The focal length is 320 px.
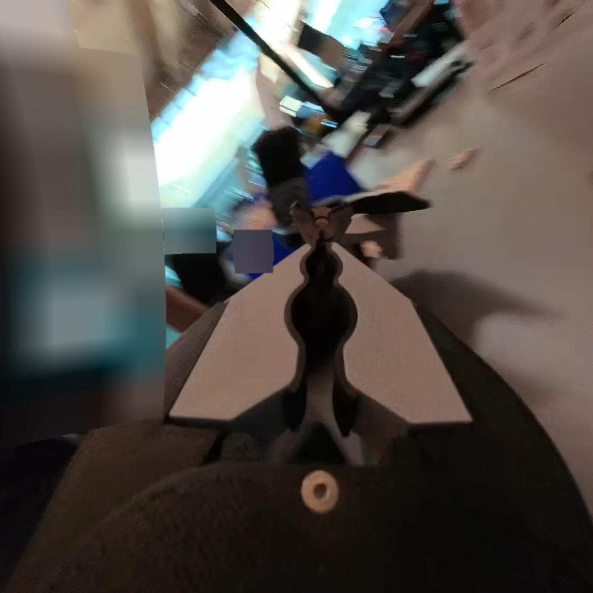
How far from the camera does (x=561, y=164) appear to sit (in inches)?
8.52

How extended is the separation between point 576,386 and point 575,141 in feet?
0.65

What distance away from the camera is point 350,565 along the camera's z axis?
4.5cm

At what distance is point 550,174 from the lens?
220 mm

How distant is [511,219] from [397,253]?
0.09 meters

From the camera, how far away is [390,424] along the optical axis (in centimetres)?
6.6

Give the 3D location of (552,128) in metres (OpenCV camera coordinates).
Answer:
(0.224, -0.147, 0.246)

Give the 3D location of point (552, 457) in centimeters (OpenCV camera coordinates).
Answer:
(4.7, 2.9, 5.7)

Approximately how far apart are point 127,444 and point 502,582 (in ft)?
0.21

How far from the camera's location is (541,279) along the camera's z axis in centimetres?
18.2

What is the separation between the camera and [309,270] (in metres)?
0.12

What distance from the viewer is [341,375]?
75 mm

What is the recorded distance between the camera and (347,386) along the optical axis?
73 mm

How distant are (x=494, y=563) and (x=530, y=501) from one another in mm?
15

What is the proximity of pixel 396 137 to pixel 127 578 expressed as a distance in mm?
735

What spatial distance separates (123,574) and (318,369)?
301 millimetres

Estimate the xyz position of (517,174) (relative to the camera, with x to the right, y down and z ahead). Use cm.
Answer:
(19.4, -10.6, 25.2)

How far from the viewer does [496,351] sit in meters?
0.18
